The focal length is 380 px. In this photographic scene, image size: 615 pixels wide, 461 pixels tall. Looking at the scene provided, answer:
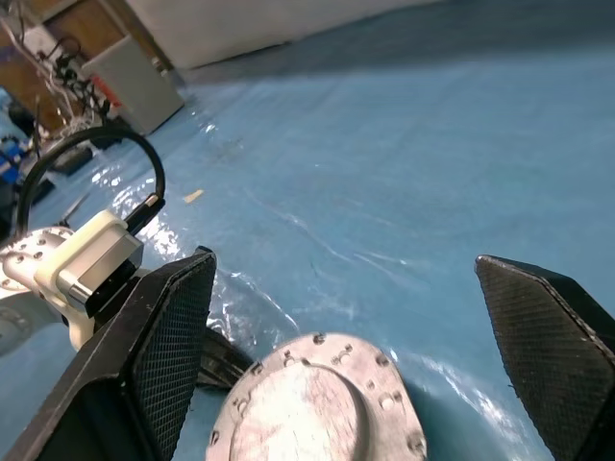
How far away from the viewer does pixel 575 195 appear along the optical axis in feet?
0.68

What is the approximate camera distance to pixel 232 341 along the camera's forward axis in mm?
254

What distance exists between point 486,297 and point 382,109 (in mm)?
310

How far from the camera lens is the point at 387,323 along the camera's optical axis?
0.690ft

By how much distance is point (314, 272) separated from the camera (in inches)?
10.33

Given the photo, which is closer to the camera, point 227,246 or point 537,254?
point 537,254

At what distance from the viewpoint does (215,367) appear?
0.22 metres

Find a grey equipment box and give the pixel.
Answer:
[140,81]

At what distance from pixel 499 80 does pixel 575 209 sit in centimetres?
16.3

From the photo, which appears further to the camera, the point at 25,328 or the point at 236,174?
the point at 236,174

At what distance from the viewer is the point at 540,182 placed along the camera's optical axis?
0.23 metres

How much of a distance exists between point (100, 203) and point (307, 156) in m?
0.35

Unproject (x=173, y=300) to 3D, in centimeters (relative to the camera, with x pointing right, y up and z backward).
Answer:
(-2.5, -1.3, -7.4)

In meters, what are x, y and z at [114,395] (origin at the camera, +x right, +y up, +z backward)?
(-0.028, -0.025, -0.057)

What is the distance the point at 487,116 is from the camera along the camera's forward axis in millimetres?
290

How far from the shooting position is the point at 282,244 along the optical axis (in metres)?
0.30

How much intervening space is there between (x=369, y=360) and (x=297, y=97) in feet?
1.39

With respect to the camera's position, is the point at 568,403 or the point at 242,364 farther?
the point at 242,364
